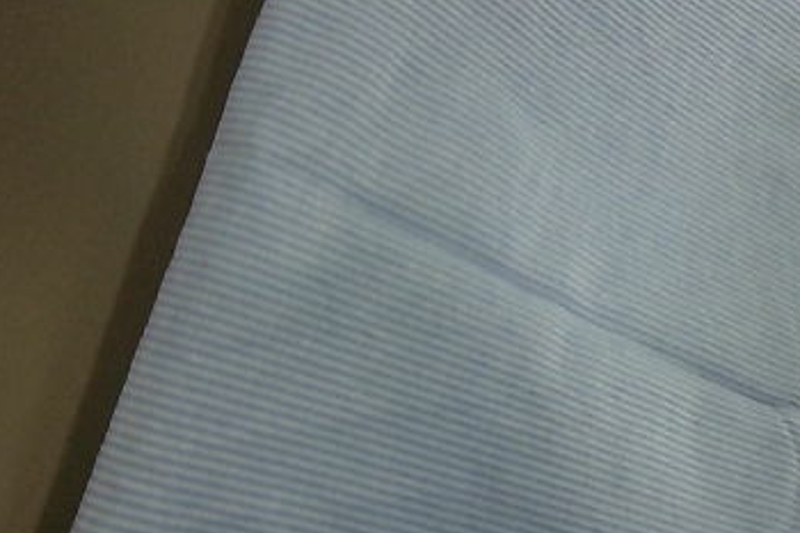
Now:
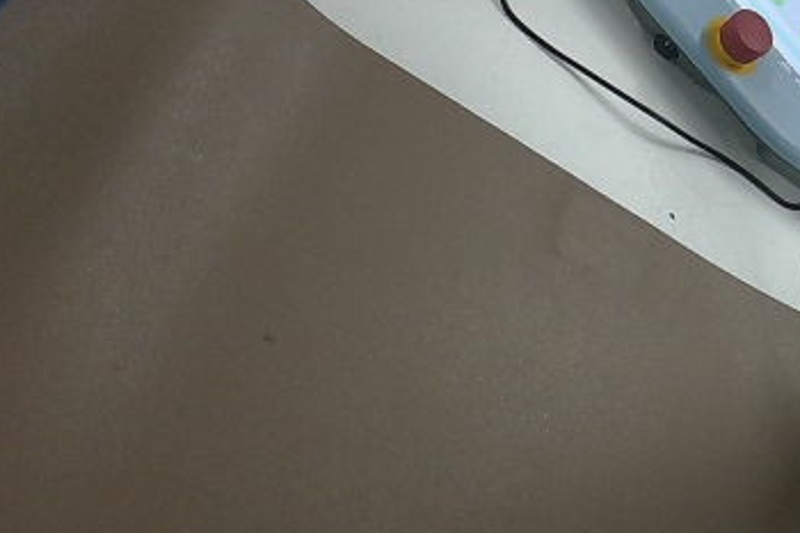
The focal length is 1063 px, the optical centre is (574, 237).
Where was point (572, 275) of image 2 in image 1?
out of view
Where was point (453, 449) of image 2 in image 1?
out of view
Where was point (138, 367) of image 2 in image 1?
out of view
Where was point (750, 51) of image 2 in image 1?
out of view
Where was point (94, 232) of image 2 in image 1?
out of view
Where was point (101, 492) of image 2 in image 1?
out of view
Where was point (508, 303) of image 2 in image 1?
out of view
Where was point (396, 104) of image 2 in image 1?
out of view
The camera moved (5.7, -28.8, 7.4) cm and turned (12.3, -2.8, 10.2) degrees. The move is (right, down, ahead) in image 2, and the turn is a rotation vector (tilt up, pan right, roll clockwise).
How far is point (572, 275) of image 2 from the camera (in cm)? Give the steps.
Same point in image 1: out of view, so can't triangulate
Estimated depth ≈ 40.2 cm
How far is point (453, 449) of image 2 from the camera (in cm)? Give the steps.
Same point in image 1: out of view, so can't triangulate
Estimated depth ≈ 35.2 cm
